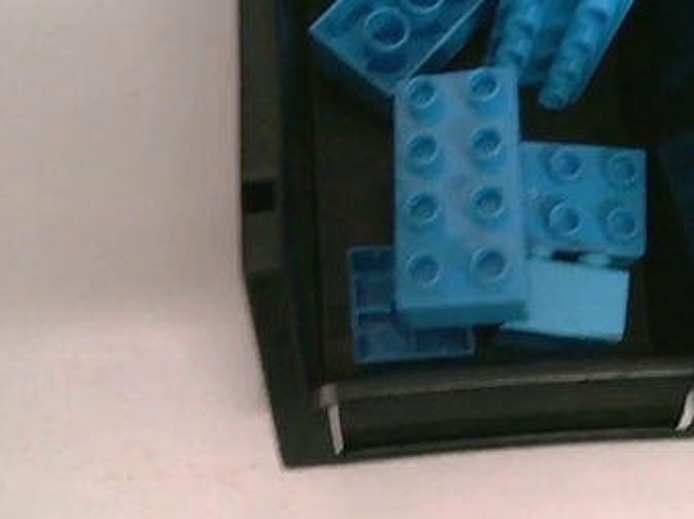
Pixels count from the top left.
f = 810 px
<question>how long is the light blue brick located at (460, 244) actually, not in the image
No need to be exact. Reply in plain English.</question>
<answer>Tip to tip, the light blue brick located at (460, 244) measures about 65 mm.</answer>
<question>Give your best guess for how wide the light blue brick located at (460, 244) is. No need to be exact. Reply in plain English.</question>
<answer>For the light blue brick located at (460, 244), the width is 31 mm.</answer>
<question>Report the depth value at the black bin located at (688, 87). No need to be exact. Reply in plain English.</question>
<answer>The black bin located at (688, 87) sits 207 mm from the camera.</answer>
